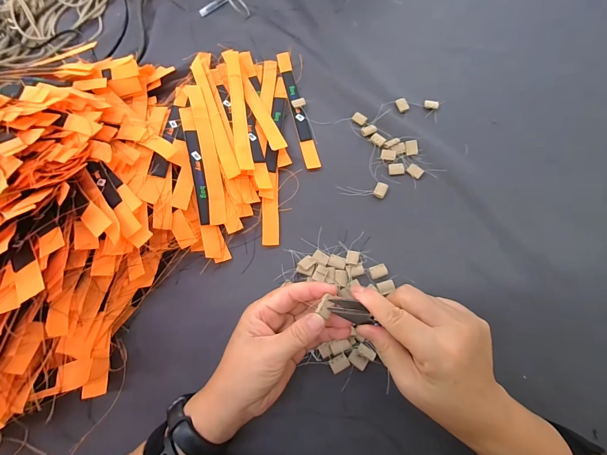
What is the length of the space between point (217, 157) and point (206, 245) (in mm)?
121

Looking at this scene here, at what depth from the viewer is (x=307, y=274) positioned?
350 millimetres

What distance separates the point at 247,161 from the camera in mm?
385

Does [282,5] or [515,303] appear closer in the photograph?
[515,303]

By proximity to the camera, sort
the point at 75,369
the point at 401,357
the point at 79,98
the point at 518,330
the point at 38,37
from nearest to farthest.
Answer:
the point at 401,357 < the point at 75,369 < the point at 518,330 < the point at 79,98 < the point at 38,37

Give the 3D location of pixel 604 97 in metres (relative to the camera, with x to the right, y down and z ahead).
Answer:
(0.459, -0.199, 0.453)

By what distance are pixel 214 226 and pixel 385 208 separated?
22.1 cm

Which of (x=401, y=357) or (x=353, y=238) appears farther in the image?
(x=353, y=238)

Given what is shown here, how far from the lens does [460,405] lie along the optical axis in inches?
8.26

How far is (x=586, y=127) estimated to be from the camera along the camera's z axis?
0.471m

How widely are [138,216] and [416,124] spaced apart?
0.384m

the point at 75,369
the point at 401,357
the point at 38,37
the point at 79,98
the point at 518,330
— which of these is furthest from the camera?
the point at 38,37

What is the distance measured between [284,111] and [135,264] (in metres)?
0.292

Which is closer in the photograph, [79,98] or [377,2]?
[79,98]

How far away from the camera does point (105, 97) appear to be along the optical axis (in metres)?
0.398

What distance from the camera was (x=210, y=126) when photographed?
41.1 cm

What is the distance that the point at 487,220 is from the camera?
0.371 meters

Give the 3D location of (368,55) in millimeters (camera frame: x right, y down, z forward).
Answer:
(105, -276, 476)

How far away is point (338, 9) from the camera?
0.512m

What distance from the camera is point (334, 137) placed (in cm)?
42.7

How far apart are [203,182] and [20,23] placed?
0.490 metres

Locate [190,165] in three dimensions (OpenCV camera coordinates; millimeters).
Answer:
(-147, -81, 386)

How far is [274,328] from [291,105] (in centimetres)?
32.7
